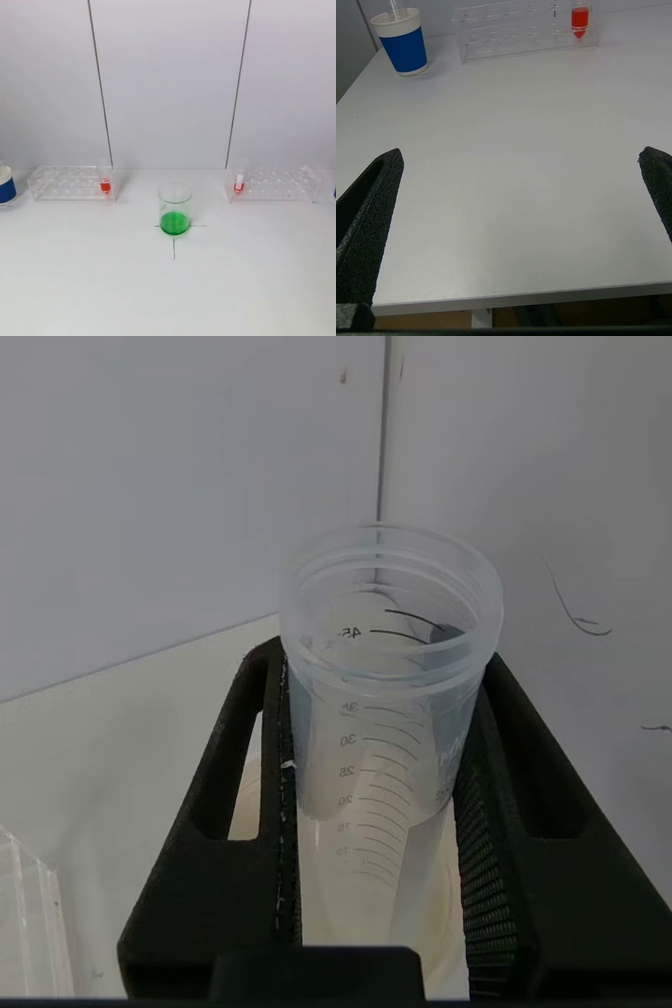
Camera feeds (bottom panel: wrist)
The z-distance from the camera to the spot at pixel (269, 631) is 325 millimeters.
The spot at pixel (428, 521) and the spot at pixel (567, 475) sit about 91 millimeters from each other.
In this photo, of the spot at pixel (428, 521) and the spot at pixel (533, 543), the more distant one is the spot at pixel (428, 521).
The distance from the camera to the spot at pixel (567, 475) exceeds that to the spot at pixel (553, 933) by 83 millimeters.
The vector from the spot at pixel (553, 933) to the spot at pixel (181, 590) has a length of 240 millimeters.
